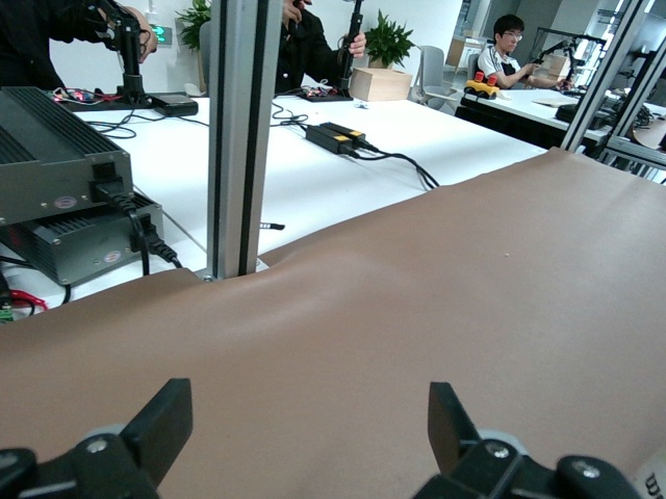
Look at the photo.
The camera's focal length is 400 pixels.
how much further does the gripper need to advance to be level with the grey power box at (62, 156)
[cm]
22.0 cm

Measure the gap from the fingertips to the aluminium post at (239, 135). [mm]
245 mm

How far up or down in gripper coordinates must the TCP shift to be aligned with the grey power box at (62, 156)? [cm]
13.4 cm up

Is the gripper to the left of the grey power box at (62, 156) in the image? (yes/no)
No

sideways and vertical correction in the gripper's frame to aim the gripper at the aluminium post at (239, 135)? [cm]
7.0 cm left; 14.5 cm up

